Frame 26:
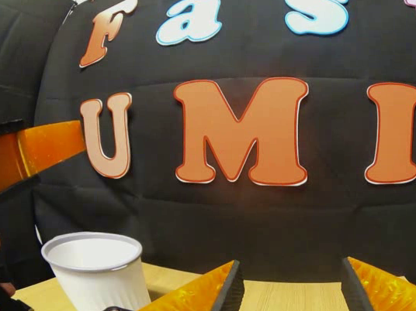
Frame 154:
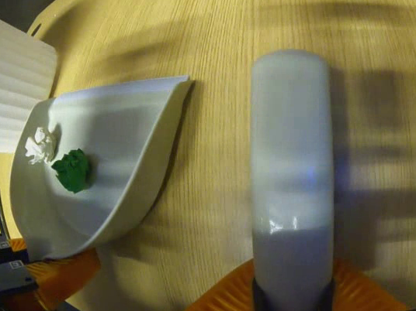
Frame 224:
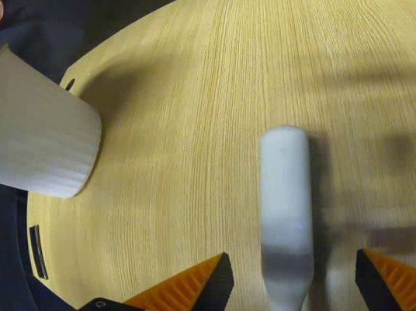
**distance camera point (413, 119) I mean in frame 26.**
Approx. 0.482 m.

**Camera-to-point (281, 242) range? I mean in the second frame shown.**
Approx. 0.091 m.

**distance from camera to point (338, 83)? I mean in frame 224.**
Approx. 0.232 m.

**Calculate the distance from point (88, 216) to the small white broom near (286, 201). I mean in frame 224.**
Approx. 0.370 m.

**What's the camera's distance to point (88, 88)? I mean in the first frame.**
Approx. 0.808 m.

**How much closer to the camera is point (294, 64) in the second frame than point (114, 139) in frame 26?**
0.672 m.

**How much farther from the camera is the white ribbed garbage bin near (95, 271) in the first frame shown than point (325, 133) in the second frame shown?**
0.233 m.

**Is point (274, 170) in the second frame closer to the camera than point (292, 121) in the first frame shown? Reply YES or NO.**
YES.

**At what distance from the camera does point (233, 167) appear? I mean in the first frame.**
Approx. 0.641 m.

